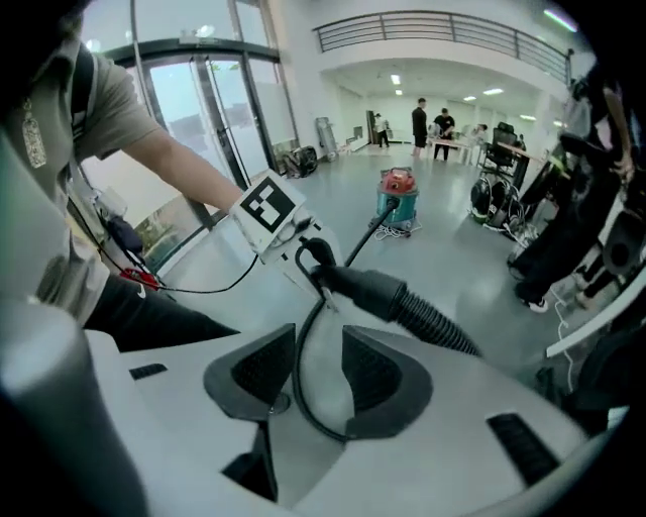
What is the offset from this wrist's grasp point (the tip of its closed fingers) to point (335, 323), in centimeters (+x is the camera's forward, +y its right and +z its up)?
(64.6, 9.7, -31.2)

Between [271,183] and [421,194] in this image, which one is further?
[421,194]

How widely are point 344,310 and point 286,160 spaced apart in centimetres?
296.7

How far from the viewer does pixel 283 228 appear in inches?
7.69

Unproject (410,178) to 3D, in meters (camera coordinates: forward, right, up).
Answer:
(0.946, 0.667, 0.546)

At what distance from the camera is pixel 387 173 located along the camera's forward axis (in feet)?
3.455

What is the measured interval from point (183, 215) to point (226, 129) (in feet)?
4.548

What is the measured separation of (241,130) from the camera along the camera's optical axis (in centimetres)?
190.1

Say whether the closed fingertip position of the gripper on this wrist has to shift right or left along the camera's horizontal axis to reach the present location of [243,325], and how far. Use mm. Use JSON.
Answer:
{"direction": "left", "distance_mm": 445}

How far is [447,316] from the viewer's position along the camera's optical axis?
24.90 inches

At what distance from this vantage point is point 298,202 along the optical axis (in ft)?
0.631

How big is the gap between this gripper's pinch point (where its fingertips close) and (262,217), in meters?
0.131

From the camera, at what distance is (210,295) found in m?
1.055

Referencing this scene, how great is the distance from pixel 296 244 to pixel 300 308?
2.356 feet

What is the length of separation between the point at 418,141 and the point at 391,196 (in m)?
3.906

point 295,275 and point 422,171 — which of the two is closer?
point 295,275

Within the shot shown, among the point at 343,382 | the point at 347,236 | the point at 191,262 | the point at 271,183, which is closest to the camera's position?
the point at 271,183

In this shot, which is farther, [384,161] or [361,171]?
[384,161]

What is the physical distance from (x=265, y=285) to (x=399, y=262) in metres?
0.933

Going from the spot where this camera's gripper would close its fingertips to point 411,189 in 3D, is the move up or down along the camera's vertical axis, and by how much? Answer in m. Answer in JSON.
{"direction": "up", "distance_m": 0.512}

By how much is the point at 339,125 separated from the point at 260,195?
5.507 metres

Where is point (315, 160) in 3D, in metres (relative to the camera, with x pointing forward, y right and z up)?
(2.965, -0.061, 1.993)

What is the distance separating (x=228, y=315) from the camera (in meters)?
0.887

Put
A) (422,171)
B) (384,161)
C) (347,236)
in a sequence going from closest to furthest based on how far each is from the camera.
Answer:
(347,236)
(422,171)
(384,161)

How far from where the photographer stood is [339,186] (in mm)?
2157

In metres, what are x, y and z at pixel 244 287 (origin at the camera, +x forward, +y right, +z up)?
(1.051, -0.541, -0.249)

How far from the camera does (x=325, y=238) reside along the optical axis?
0.795 ft
